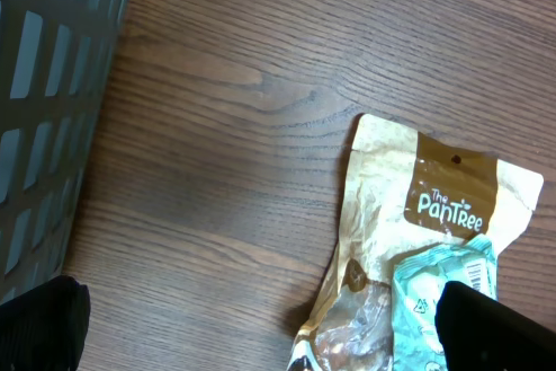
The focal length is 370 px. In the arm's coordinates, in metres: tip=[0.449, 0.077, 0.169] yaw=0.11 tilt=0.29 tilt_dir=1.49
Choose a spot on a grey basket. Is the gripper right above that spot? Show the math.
Grey basket: pixel (6, 31)
Where the gripper would land: (243, 174)
Error right in the picture ≈ -0.072 m
Error up in the picture ≈ 0.070 m
Picture right, in the arm's axes = (cos(yaw), sin(yaw)) = (cos(0.11), sin(0.11)) = (0.994, 0.110)
Picture up, in the arm's axes = (-sin(yaw), cos(yaw)) = (-0.110, 0.994)
Move = error right × picture right + error up × picture up = -0.072 × (0.994, 0.110) + 0.070 × (-0.110, 0.994) = (-0.079, 0.062) m
Target = tip + move = (0.449, 0.077) + (-0.079, 0.062) = (0.370, 0.139) m
Length of the move = √((-0.079)² + 0.062²) = 0.100 m
Lined up (within 0.02 m)? 0.100 ≥ 0.02, so no
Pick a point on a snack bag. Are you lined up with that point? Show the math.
Snack bag: pixel (433, 194)
Where the gripper would land: (243, 174)
Error right in the picture ≈ 0.130 m
Error up in the picture ≈ -0.008 m
Picture right, in the arm's axes = (cos(yaw), sin(yaw)) = (cos(0.11), sin(0.11)) = (0.994, 0.110)
Picture up, in the arm's axes = (-sin(yaw), cos(yaw)) = (-0.110, 0.994)
Move = error right × picture right + error up × picture up = 0.130 × (0.994, 0.110) + (-0.008) × (-0.110, 0.994) = (0.130, 0.006) m
Target = tip + move = (0.449, 0.077) + (0.130, 0.006) = (0.579, 0.083) m
Length of the move = √(0.130² + 0.006²) = 0.130 m
Lined up (within 0.02 m)? 0.130 ≥ 0.02, so no
